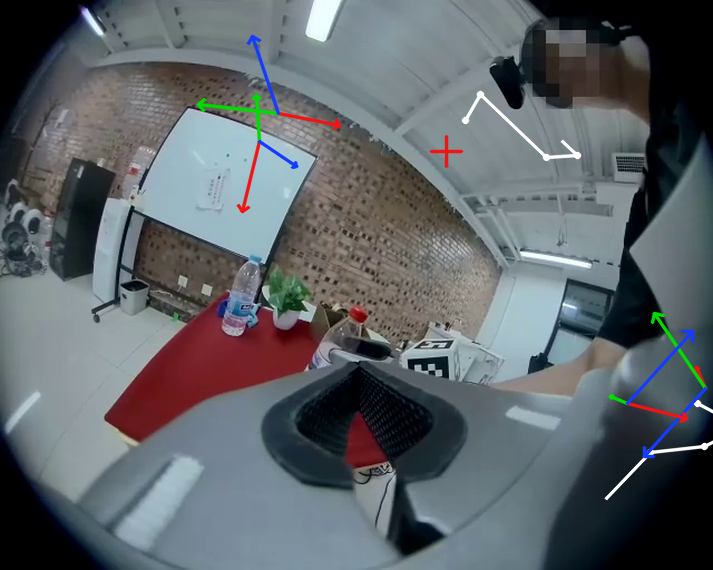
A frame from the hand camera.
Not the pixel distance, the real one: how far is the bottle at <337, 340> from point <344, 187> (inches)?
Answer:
64.2
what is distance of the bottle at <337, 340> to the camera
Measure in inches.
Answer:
10.9
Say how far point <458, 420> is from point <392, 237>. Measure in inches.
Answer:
75.9
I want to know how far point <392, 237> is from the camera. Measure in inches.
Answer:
73.0
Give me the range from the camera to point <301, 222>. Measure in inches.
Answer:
56.9
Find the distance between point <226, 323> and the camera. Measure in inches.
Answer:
14.9
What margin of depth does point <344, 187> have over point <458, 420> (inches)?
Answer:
58.6
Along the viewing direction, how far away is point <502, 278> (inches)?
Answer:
119.6
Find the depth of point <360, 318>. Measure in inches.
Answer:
11.5
